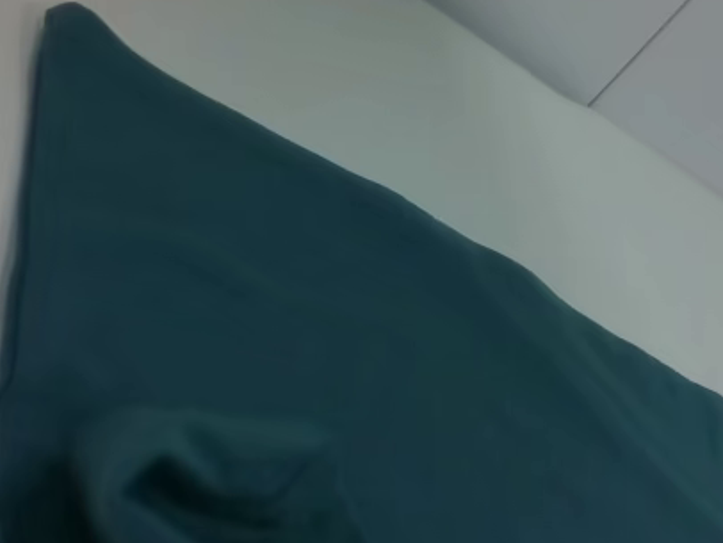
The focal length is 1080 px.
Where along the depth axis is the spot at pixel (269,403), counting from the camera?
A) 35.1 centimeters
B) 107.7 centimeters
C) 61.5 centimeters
A
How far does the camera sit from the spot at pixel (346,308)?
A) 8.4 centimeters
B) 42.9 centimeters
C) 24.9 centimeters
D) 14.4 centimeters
B
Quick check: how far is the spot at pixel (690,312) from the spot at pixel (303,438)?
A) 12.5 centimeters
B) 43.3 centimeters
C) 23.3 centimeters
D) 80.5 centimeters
B
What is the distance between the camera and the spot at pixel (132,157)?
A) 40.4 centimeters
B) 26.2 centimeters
A
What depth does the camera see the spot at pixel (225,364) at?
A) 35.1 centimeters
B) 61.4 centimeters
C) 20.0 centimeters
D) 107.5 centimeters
A
